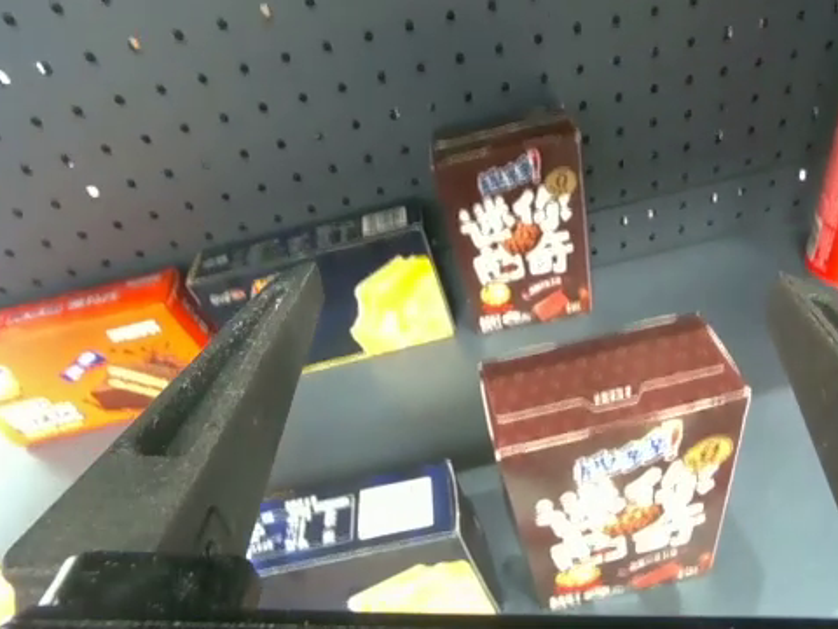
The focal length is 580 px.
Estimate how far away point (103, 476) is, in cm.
7.0
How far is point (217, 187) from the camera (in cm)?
37.3
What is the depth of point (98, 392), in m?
0.416
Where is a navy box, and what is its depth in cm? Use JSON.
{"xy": [367, 544], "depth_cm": 22.4}
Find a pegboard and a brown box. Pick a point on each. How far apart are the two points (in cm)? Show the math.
Pegboard: at (166, 128), depth ≈ 34.1 cm
Brown box: at (615, 409), depth ≈ 19.7 cm
Offset across the image ≈ 28.1 cm
Depth offset = 34.1 − 19.7 = 14.4 cm
Total distance = √(offset across the image² + depth offset²) = √(28.1² + 14.4²) = 31.6 cm
